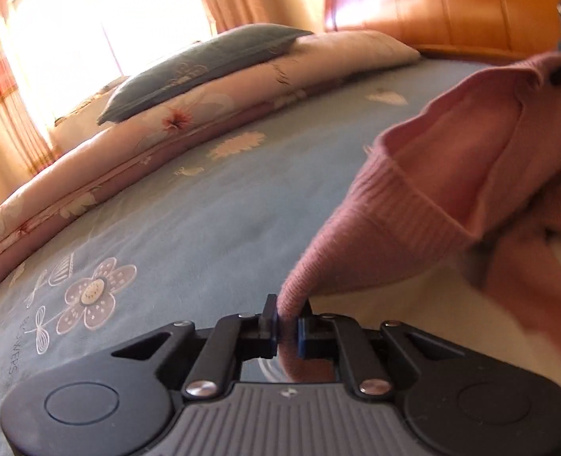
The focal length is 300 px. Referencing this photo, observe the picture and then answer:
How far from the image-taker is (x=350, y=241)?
0.395 feet

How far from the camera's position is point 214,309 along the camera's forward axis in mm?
293

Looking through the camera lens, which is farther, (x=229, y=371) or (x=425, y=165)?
(x=425, y=165)

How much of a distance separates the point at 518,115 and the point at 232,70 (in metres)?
0.826

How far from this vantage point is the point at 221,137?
807mm

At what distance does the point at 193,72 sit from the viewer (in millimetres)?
772

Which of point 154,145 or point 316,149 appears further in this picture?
point 154,145

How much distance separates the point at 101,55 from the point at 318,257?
2.583 meters

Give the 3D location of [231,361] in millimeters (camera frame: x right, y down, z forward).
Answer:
(-13, 36, 73)

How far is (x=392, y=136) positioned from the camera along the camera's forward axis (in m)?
0.137

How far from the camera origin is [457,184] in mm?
141

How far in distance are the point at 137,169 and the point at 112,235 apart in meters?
0.306

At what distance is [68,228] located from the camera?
0.699 m

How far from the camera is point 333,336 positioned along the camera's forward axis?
3.72 inches

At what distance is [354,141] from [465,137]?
0.382 meters

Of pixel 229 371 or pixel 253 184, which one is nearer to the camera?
pixel 229 371

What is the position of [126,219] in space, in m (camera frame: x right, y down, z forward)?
(-0.331, -0.020, 0.574)
